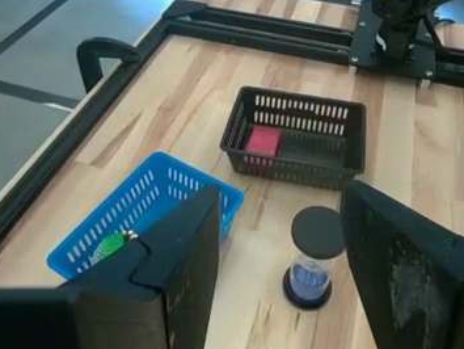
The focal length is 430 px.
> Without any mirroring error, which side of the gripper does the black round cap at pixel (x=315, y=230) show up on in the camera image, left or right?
right
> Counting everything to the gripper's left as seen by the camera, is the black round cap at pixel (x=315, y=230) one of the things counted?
no
